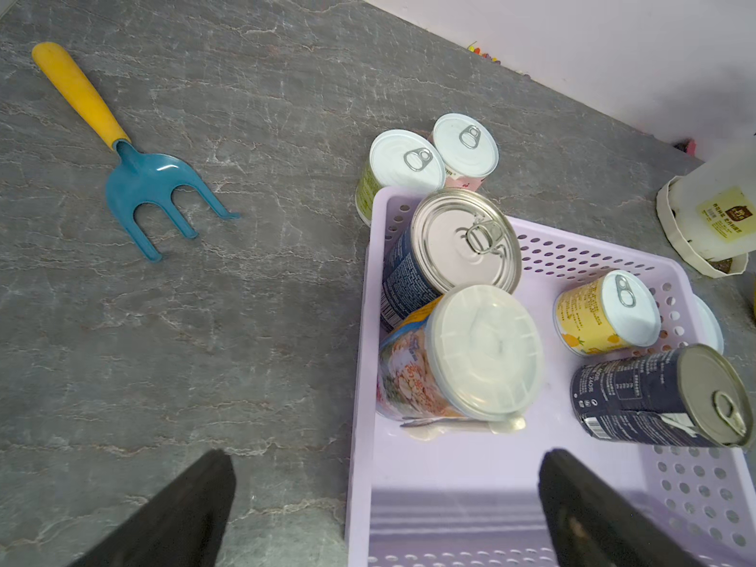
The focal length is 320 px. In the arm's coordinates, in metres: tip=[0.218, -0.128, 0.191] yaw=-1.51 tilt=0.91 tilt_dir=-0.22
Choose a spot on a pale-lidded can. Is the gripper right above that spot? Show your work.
Pale-lidded can: at (404, 162)
Spot straight below the gripper: (305, 440)
Offset right in the picture ≈ 0.064 m
Offset up in the picture ≈ 0.221 m
Picture right, in the arm's axes = (cos(yaw), sin(yaw)) = (cos(-1.51), sin(-1.51)) = (0.061, -0.998)
Picture up, in the arm's axes = (-sin(yaw), cos(yaw)) = (0.998, 0.061)
Move = offset right × picture right + offset up × picture up = 0.064 × (0.061, -0.998) + 0.221 × (0.998, 0.061) = (0.224, -0.050) m
Goal = tip + move = (0.218, -0.128) + (0.224, -0.050) = (0.442, -0.178) m
Distance to move = √(0.224² + (-0.050)²) = 0.230 m
Lined up (within 0.02 m)? 0.230 ≥ 0.02, so no
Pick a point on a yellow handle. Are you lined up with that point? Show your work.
Yellow handle: at (52, 58)
Spot straight below the gripper: (305, 440)
Offset right in the picture ≈ -0.235 m
Offset up in the picture ≈ 0.281 m
Picture right, in the arm's axes = (cos(yaw), sin(yaw)) = (cos(-1.51), sin(-1.51)) = (0.061, -0.998)
Picture up, in the arm's axes = (-sin(yaw), cos(yaw)) = (0.998, 0.061)
Move = offset right × picture right + offset up × picture up = -0.235 × (0.061, -0.998) + 0.281 × (0.998, 0.061) = (0.266, 0.252) m
Goal = tip + move = (0.218, -0.128) + (0.266, 0.252) = (0.484, 0.124) m
Distance to move = √(0.266² + 0.252²) = 0.366 m
Lined up (within 0.02 m)? 0.366 ≥ 0.02, so no
